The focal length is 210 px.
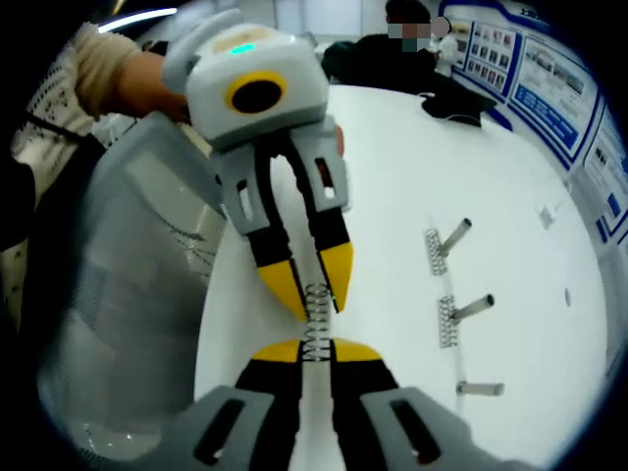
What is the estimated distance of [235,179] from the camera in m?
0.12

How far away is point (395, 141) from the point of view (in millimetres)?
321

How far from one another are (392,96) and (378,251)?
0.54 meters

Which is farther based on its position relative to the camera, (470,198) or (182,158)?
(470,198)

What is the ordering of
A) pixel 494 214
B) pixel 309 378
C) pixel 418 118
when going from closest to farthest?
pixel 309 378, pixel 494 214, pixel 418 118

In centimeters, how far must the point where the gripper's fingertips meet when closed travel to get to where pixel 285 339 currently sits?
5.5

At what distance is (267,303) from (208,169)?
0.570ft

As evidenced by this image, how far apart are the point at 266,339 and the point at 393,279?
0.13 meters

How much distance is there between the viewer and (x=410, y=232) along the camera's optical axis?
0.22 m

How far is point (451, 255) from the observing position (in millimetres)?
203

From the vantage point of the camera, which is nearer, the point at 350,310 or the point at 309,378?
the point at 309,378

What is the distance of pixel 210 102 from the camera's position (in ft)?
0.22

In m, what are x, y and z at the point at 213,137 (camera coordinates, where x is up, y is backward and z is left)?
(0.059, -0.094, 0.058)

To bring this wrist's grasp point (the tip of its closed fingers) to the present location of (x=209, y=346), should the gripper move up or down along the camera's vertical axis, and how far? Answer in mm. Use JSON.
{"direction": "down", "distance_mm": 36}

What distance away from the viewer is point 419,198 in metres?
0.25

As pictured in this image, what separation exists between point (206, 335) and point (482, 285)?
302 millimetres

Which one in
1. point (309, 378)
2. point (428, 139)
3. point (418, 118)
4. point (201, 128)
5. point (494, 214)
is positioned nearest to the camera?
point (201, 128)

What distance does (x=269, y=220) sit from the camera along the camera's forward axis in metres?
0.12

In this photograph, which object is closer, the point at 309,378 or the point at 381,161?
the point at 309,378

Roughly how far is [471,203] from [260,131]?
11.88 inches

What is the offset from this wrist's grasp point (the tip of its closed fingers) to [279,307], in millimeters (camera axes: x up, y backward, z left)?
(3, -54, 39)

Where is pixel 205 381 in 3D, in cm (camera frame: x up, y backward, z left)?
(-12.8, -13.9, 10.4)

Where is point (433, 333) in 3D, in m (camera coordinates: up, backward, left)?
(-0.086, -0.161, -0.110)

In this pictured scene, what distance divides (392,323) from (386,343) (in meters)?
0.02

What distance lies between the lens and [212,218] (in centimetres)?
136.5

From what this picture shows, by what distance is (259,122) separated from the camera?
9.6 centimetres

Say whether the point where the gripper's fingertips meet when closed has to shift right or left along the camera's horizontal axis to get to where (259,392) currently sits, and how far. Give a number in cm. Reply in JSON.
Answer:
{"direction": "left", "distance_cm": 2.3}
